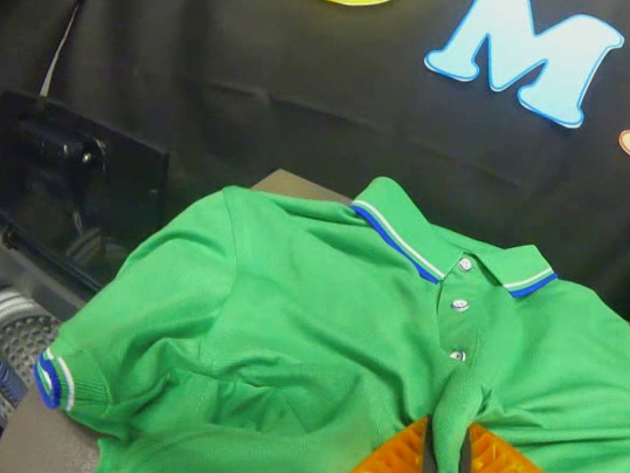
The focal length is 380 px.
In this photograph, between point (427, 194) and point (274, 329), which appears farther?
point (427, 194)

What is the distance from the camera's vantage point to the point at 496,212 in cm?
76.2

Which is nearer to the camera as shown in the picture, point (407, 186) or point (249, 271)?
point (249, 271)

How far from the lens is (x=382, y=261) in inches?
9.67

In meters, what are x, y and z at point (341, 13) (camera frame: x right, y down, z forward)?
(0.003, -0.527, 0.675)

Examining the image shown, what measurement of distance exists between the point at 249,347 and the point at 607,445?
18.1 cm

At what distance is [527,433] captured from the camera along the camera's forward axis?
0.415 feet

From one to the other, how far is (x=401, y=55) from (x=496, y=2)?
0.242 m

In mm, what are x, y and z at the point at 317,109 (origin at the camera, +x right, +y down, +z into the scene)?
(-13, -298, 763)

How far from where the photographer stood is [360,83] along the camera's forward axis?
72.6 centimetres

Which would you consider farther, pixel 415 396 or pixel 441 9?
pixel 441 9

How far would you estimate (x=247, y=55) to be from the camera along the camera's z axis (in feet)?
2.399

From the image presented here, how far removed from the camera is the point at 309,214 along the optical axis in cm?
27.4

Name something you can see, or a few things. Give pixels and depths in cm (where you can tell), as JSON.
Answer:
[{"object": "grey table", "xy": [45, 454]}, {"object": "green polo shirt", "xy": [284, 360], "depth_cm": 17.0}]

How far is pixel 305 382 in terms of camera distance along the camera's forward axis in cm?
16.1

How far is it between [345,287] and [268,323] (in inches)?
2.11

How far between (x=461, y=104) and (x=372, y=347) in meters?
0.684

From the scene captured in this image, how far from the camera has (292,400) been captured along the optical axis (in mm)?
154
